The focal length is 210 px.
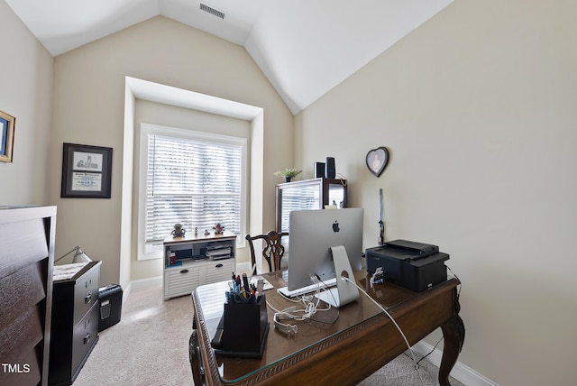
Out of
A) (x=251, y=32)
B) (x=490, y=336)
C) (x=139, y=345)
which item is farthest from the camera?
(x=251, y=32)

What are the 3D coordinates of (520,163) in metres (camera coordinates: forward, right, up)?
(1.26, 1.40, 0.18)

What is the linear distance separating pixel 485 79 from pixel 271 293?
1956mm

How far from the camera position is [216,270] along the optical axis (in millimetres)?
2912

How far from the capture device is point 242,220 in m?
3.71

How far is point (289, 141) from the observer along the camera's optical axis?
11.5 feet

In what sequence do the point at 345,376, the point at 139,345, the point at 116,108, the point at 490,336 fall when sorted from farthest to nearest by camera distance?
the point at 116,108, the point at 139,345, the point at 490,336, the point at 345,376

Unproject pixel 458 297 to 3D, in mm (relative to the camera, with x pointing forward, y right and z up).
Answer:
(1441, 1172, -718)

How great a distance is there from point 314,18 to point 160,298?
3.73m

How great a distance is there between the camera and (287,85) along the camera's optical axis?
3.16 meters

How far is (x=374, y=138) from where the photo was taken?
213 cm

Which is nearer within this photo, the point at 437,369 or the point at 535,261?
the point at 535,261

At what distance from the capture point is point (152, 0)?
241 centimetres

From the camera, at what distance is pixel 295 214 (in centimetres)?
96

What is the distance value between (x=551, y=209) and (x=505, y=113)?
625 millimetres

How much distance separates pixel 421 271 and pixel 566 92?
1229 millimetres

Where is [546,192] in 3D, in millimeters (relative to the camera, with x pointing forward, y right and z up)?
(1177, 1454, 3)

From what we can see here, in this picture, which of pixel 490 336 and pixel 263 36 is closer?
pixel 490 336

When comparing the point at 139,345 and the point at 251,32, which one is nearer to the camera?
the point at 139,345

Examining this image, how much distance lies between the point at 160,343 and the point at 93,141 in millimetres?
2198

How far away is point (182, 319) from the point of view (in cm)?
221

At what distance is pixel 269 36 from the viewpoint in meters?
2.72

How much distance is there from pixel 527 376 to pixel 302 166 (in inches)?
111
